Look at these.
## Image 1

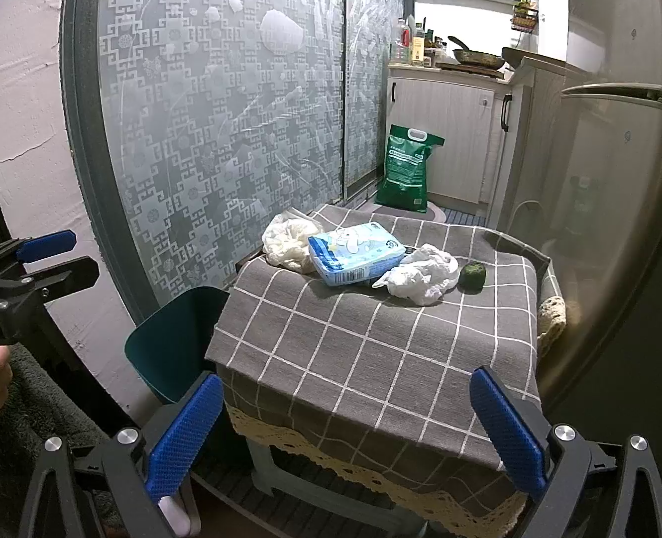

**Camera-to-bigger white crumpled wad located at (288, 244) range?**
11.9 inches

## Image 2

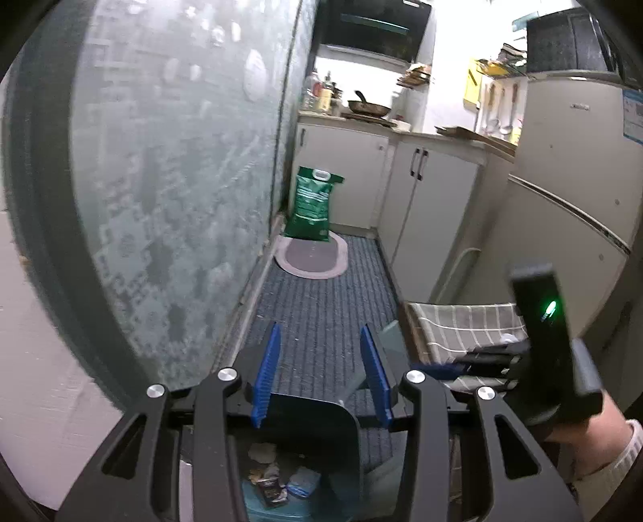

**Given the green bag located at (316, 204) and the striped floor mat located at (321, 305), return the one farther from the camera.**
the green bag

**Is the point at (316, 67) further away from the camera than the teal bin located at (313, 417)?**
yes

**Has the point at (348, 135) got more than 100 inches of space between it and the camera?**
no

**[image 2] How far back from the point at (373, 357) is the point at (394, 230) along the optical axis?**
44.9 inches

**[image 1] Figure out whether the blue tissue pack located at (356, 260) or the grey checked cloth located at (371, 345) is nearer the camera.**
the grey checked cloth

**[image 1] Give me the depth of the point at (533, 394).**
6.9 inches

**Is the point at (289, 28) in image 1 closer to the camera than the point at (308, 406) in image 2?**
no

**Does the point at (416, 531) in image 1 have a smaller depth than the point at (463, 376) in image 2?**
no

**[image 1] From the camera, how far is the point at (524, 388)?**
7.0 inches

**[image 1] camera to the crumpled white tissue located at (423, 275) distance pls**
10.1 inches

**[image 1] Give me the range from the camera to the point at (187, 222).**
24.4 inches

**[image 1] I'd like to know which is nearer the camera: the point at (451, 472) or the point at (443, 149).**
the point at (451, 472)

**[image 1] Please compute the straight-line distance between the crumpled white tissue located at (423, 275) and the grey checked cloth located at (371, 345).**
3.1 inches

